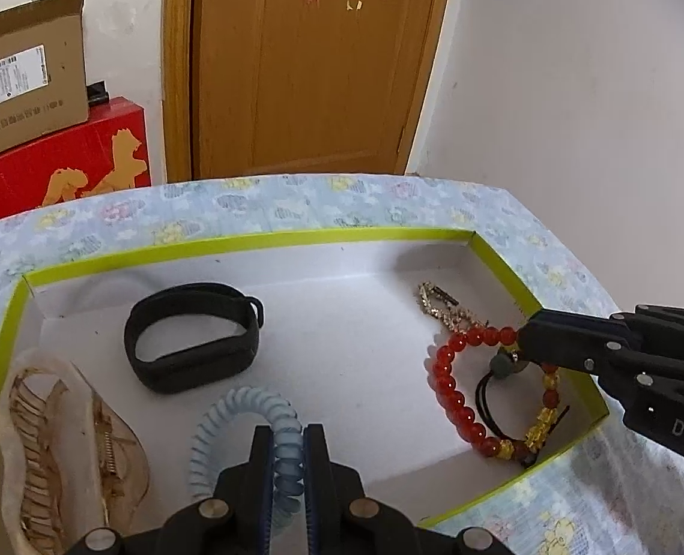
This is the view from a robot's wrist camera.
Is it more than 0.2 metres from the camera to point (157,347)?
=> no
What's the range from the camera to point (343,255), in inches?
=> 8.5 inches or so.
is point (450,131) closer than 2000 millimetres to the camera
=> yes
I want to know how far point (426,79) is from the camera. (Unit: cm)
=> Approximately 118.2 centimetres.
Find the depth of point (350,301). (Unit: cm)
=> It's roughly 21.0 centimetres from the lens.
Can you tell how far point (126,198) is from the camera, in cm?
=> The camera is 25.8 centimetres from point (126,198).
